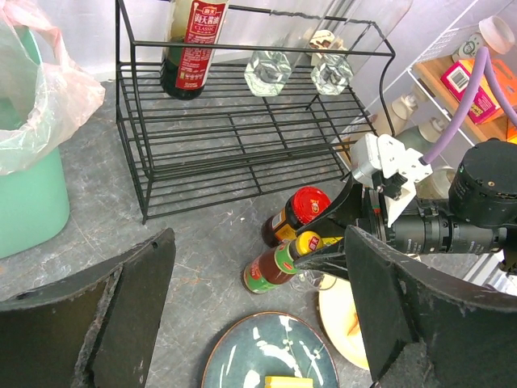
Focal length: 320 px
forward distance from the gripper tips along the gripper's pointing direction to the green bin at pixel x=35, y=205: 12.9 cm
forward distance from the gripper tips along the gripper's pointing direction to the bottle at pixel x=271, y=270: 12.3 cm
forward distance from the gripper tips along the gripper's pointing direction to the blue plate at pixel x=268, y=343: 5.6 cm
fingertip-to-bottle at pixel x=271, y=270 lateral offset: 1.5 cm to the right
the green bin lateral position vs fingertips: 24.3 cm to the left
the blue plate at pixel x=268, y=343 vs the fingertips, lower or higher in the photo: lower
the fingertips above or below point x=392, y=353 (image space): above
